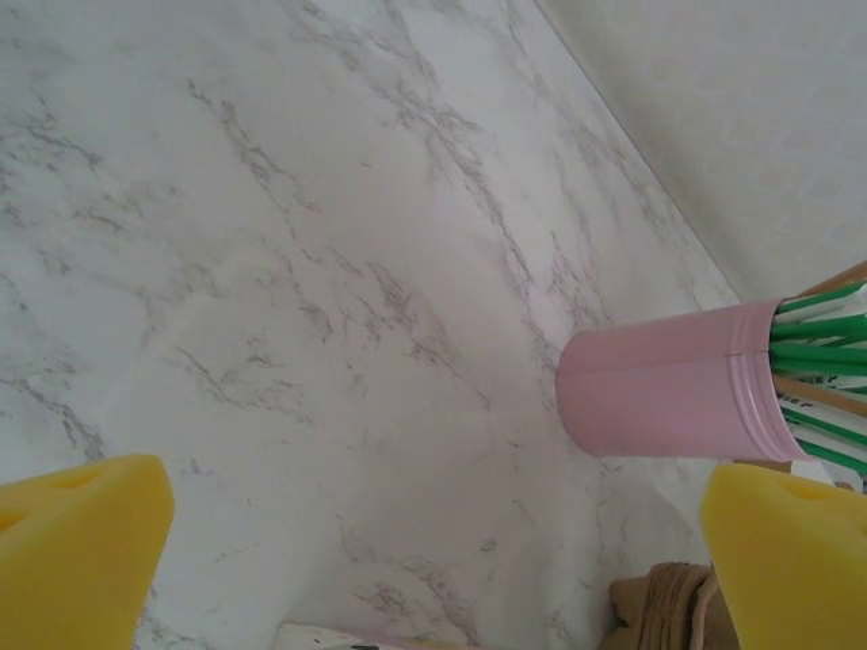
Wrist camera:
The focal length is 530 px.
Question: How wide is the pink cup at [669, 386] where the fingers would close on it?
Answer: ~9.7 centimetres

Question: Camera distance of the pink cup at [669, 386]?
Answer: ~34.3 centimetres

